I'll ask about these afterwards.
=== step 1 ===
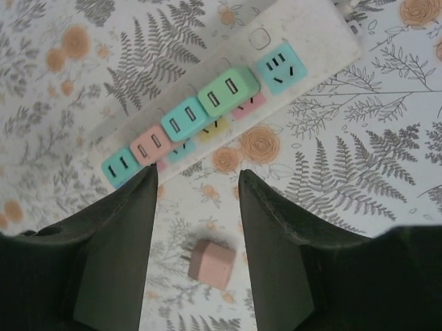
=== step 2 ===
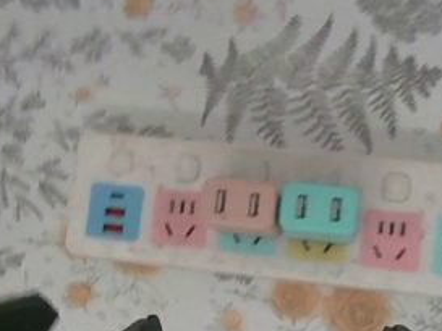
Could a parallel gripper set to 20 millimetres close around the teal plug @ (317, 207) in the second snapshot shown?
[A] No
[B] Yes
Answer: A
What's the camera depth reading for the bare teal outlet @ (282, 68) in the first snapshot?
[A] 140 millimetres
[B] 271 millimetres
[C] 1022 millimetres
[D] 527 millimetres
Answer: B
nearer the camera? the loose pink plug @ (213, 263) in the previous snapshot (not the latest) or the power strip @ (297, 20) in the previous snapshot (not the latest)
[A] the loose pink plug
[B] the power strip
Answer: B
